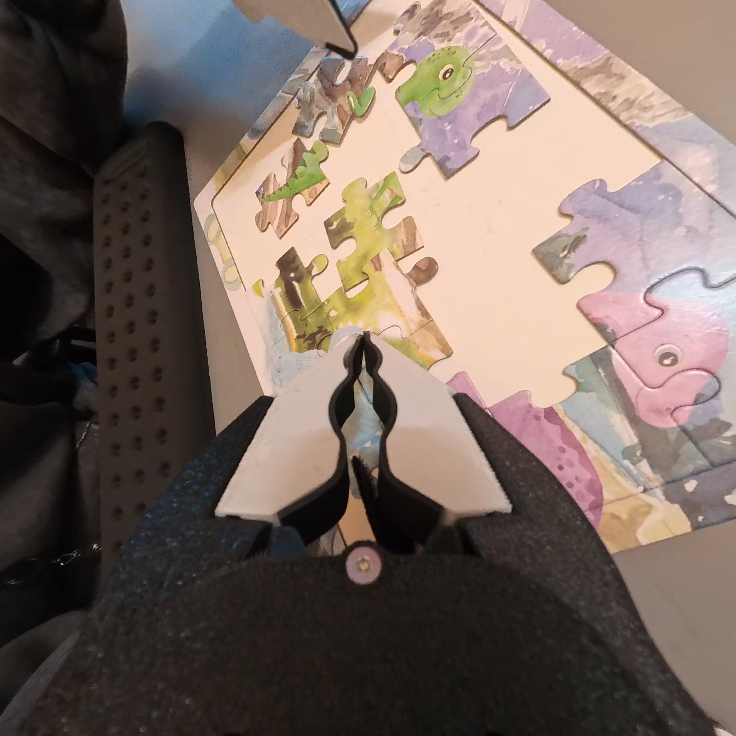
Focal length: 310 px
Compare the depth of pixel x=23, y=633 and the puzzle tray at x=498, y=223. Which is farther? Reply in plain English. From the camera's viewpoint, the farther of pixel x=23, y=633 and the puzzle tray at x=498, y=223 is pixel x=23, y=633.
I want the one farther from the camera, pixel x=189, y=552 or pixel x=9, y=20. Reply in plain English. Of pixel x=189, y=552 and pixel x=9, y=20, the more distant from the viewpoint is pixel x=9, y=20.
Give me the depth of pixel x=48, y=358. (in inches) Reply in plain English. Pixel x=48, y=358 appears at a camera distance of 14.7 in.
